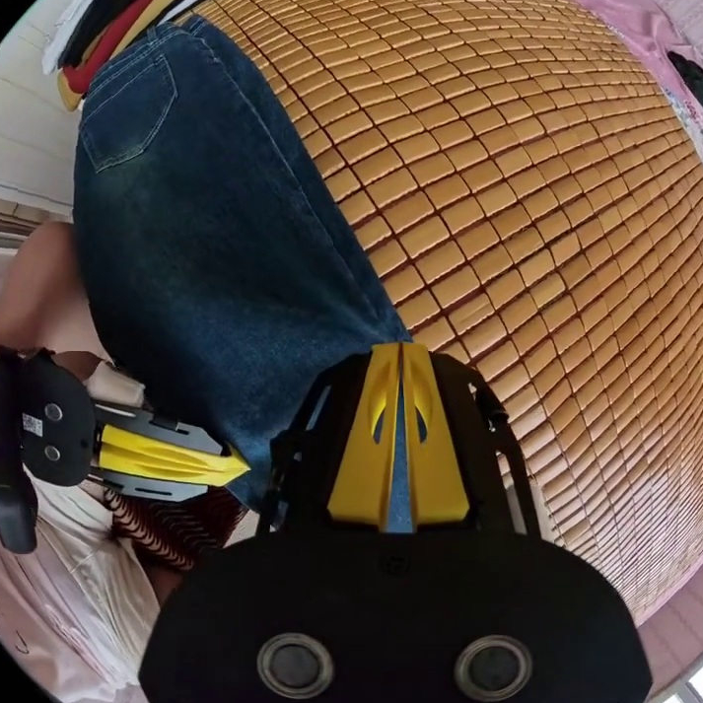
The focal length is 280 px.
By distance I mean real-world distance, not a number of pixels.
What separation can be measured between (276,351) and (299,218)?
0.419 ft

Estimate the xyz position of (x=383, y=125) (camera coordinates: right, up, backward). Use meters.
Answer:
(0.024, 0.238, -0.232)

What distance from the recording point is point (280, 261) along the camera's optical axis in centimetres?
25.0

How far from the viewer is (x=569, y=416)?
26.6cm

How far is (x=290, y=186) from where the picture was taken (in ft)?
0.787

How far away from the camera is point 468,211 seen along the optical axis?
9.48 inches

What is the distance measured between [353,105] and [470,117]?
133mm

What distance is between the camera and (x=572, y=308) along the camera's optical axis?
24.7 cm

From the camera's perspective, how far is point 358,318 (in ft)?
0.831

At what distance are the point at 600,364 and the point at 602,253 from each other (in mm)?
143

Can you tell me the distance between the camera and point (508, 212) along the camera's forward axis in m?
0.238

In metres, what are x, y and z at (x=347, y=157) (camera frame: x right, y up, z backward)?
(-0.011, 0.195, -0.238)

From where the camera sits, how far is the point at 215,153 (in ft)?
0.778

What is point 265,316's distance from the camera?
10.16 inches

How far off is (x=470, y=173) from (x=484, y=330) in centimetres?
17.1

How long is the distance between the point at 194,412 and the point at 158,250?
0.585 ft

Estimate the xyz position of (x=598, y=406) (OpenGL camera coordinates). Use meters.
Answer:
(0.321, -0.077, -0.262)

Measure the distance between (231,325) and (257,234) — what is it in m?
0.092
